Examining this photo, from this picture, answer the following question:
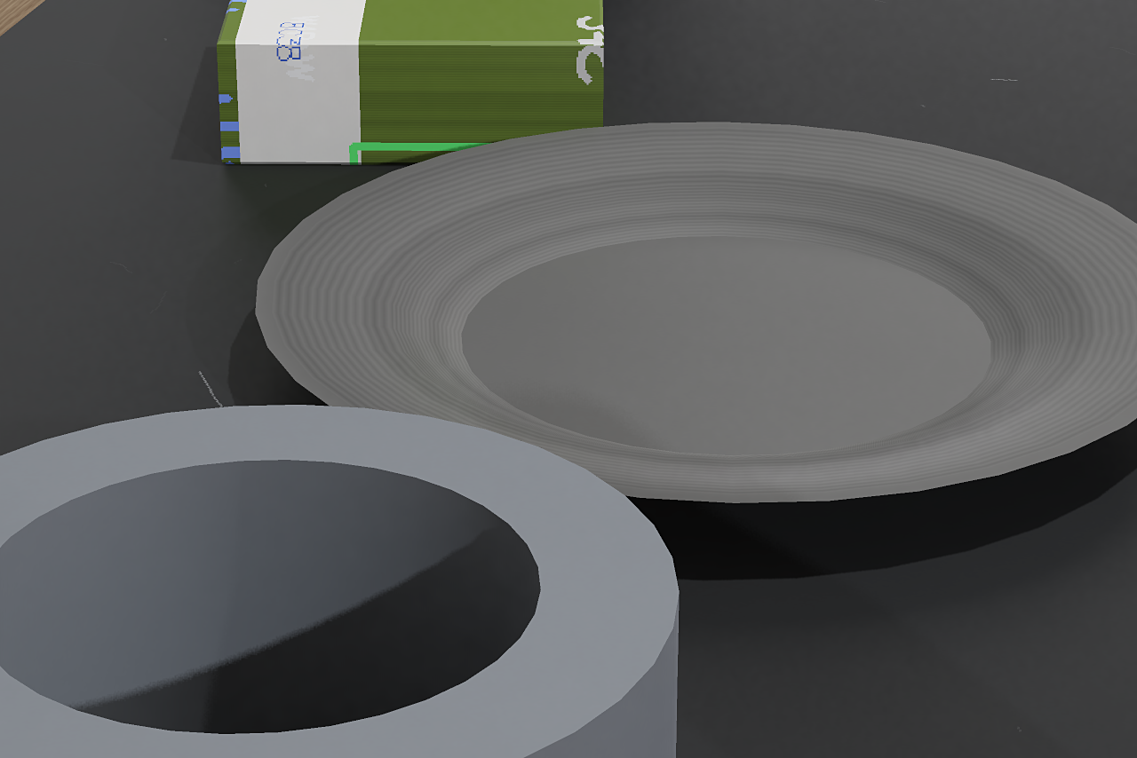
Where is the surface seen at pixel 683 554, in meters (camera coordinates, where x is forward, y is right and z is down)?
(0.545, 0.019, 0.030)

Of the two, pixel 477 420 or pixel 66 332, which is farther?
pixel 66 332

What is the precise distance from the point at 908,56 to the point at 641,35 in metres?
0.065

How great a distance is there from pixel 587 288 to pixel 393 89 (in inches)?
3.45

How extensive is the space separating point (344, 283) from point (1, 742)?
230 mm

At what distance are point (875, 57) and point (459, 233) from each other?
0.165 m

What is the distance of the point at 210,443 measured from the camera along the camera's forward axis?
474 mm

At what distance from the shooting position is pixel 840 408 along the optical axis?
0.587 meters

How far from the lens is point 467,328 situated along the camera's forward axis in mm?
619

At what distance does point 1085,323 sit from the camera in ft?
1.986

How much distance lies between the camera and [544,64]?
2.286ft

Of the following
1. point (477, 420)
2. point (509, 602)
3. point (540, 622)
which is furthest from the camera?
point (477, 420)

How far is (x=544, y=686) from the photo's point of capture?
411 millimetres

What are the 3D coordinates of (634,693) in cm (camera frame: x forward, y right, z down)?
(41.2, 0.8, 4.0)

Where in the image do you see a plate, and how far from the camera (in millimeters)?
(723,307), 628 millimeters

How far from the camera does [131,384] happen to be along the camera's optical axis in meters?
0.605

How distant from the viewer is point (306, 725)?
48.8cm
